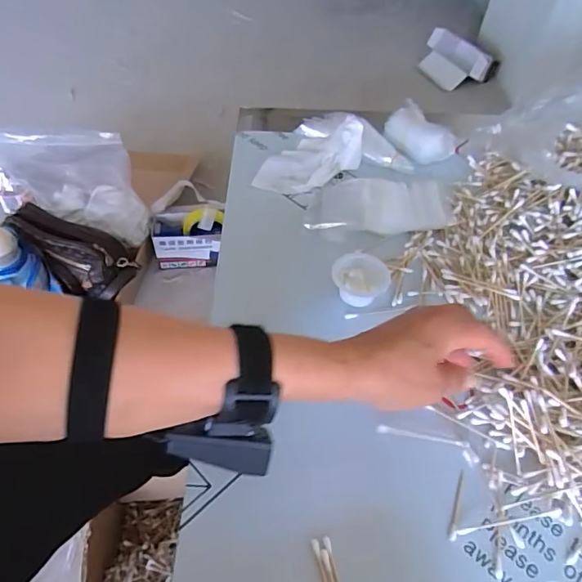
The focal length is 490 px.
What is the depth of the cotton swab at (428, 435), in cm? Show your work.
Opposite edges: (377, 427), (467, 443)
Physical span ≈ 7.2 cm
Span in pixels = √((467 - 377)² + (443 - 427)²) = 91 px
Distance from the camera = focal length · physical span / span in pixels = 490 · 7.2 / 91 = 38.8 cm
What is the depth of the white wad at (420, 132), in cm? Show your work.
Opposite edges: (391, 114), (447, 158)
Physical span ≈ 9.1 cm
Span in pixels = √((447 - 391)² + (158 - 114)²) = 71 px
Distance from the camera = focal length · physical span / span in pixels = 490 · 9.1 / 71 = 62.8 cm
